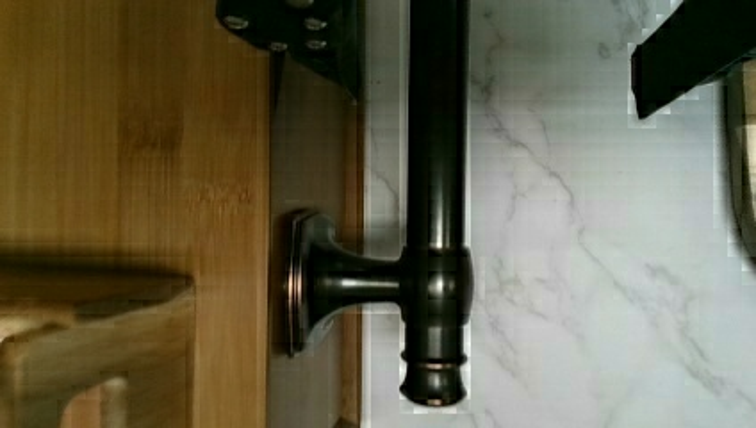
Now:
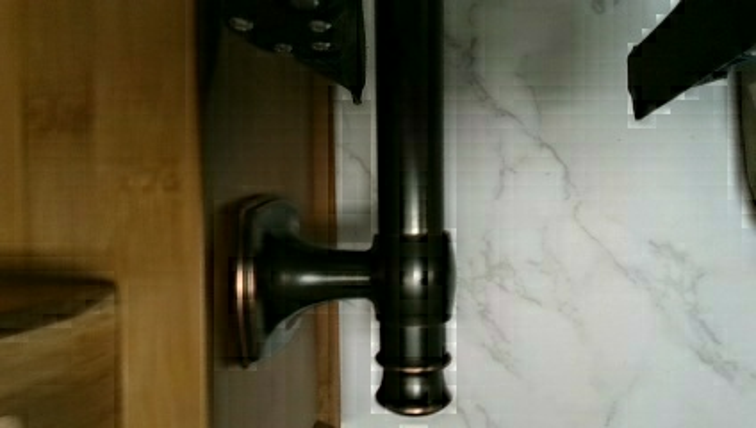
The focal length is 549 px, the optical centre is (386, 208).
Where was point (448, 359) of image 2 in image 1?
[463, 359]
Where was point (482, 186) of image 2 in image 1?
[495, 209]
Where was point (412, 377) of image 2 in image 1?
[433, 372]
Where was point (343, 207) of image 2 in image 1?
[371, 222]
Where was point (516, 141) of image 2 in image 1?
[527, 170]
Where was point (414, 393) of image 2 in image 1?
[434, 386]
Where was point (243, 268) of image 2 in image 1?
[293, 270]
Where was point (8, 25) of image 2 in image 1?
[110, 60]
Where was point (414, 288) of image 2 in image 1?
[438, 292]
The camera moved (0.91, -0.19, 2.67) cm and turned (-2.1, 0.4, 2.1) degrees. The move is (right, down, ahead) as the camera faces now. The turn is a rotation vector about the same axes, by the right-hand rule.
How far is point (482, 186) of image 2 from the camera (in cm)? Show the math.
In image 1: (495, 209)
Lens distortion: small
Without the rotation = (495, 209) rotated by (2.1, -0.4, -2.1) degrees = (491, 185)
Parallax in x = 491 - 482 = 9 px, too small to triangulate
Depth ~ 24.7 cm
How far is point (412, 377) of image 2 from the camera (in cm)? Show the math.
In image 1: (433, 372)
Lens distortion: small
Without the rotation = (433, 372) rotated by (2.1, -0.4, -2.1) degrees = (434, 348)
Parallax in y = 348 - 377 = -29 px
Pixels from centre = 348 - 208 = 140 px
Depth = (focal length * move down - pixels from centre * move ahead) / parallax = (549 * (-0.19) - 140 * 2.67) / (-29) = (-104.31 - 373.8) / (-29) = -478.11 / (-29) = 16.5 cm
